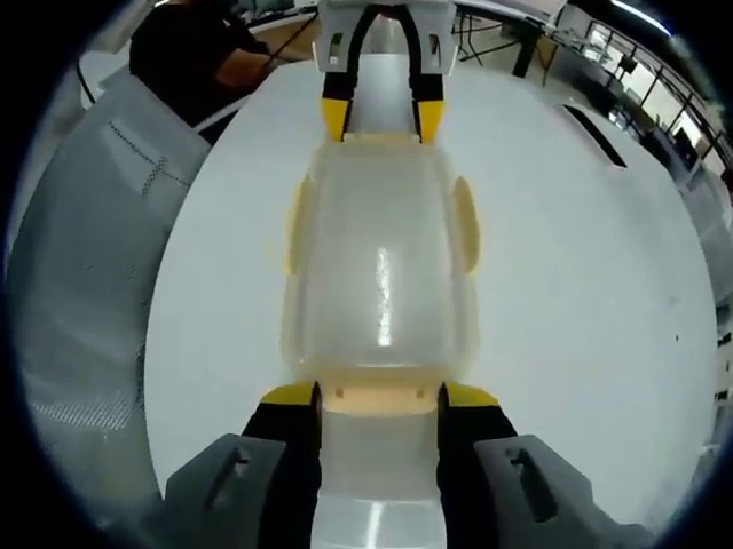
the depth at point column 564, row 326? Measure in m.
Point column 564, row 326 sits about 0.129 m away.
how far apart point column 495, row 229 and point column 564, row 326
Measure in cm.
It's about 8.7 cm.
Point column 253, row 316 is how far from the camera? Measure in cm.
13.6 cm from the camera.
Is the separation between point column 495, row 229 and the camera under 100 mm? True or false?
false
